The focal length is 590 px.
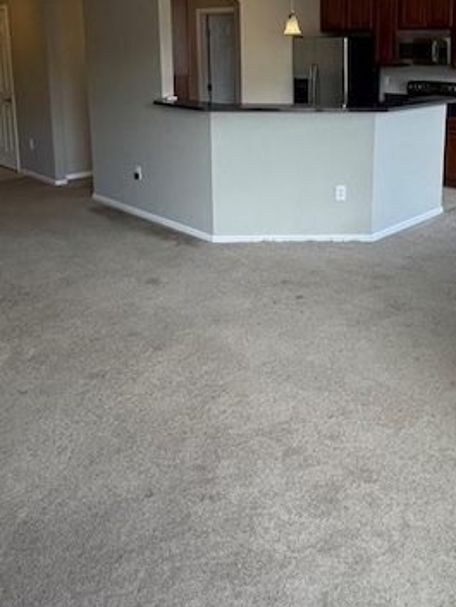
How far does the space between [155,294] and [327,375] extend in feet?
4.65

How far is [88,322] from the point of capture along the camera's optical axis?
12.1ft

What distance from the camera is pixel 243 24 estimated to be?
631 cm

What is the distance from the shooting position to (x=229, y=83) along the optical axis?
22.8 feet

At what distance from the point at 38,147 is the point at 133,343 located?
173 inches

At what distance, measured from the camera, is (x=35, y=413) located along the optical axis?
2.93m

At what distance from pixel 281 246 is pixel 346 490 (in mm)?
2600

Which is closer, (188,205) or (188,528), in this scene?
(188,528)

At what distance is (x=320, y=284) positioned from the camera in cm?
400

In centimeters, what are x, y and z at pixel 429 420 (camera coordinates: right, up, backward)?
(88, -47, -268)

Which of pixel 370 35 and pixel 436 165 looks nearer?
pixel 436 165

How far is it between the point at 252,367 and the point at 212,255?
1619 millimetres

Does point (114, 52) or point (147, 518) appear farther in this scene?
point (114, 52)

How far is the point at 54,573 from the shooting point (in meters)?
2.18

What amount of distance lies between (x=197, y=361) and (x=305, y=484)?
1002 mm

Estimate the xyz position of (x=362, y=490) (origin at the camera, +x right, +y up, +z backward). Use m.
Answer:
(0.51, -0.64, -2.36)

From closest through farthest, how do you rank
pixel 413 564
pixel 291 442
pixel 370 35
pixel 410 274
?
pixel 413 564, pixel 291 442, pixel 410 274, pixel 370 35

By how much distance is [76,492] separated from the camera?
8.13 ft

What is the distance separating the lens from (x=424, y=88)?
6471mm

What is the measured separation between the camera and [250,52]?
651 cm

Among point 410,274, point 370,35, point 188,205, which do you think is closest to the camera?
point 410,274

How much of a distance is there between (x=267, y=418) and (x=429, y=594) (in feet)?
3.19

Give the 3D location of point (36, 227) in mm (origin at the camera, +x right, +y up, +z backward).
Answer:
(-1643, 733, -5428)
